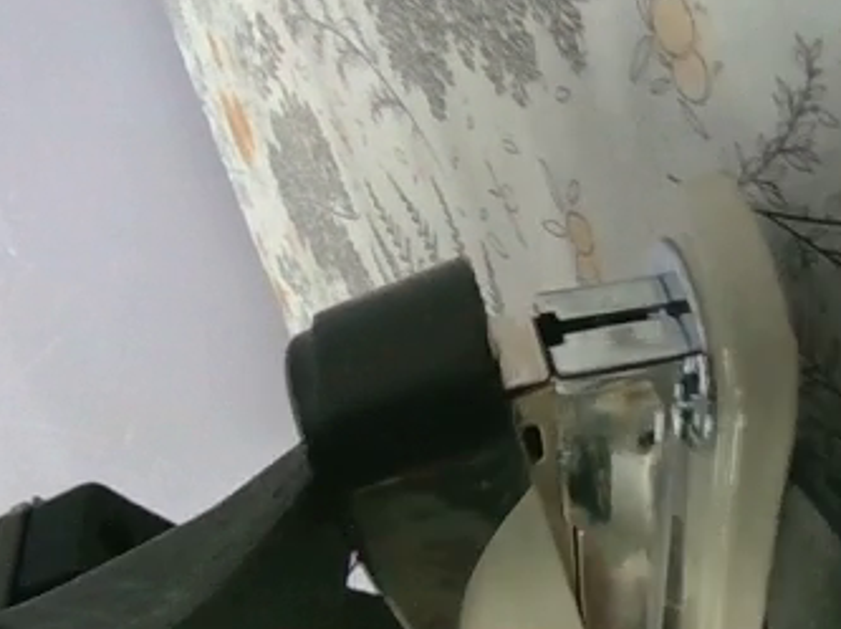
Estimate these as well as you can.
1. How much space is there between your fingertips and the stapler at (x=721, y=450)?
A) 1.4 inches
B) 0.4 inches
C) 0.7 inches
A) 1.4 inches
